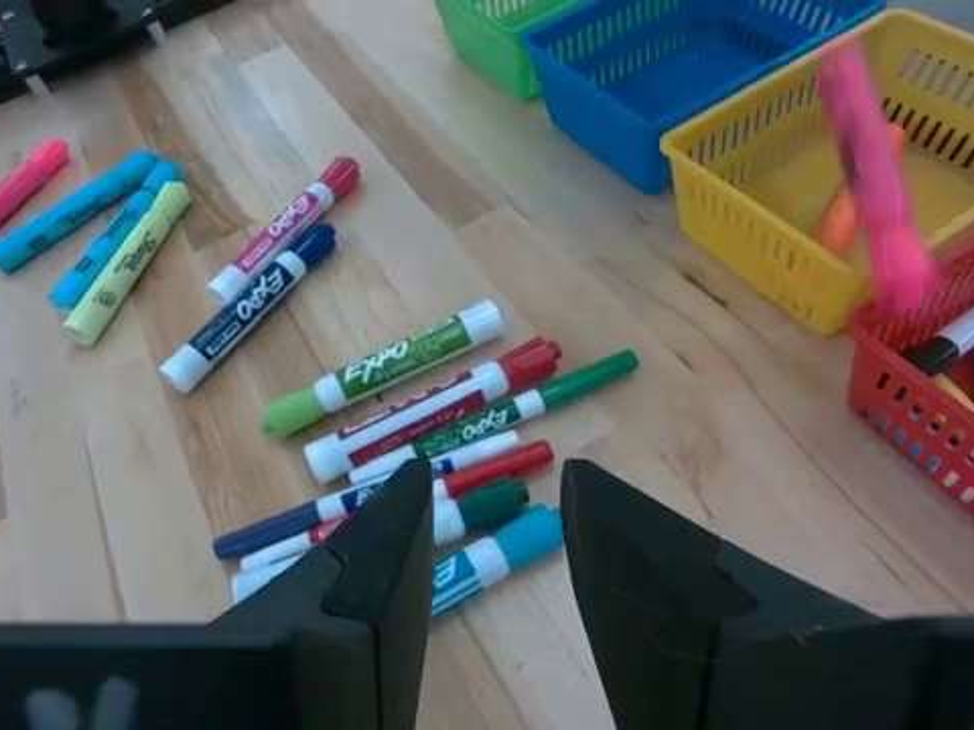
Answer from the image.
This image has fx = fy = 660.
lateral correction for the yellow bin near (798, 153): right
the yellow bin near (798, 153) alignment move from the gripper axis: right: 7.0 in, up: 1.6 in
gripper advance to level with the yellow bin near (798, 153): 10.4 in
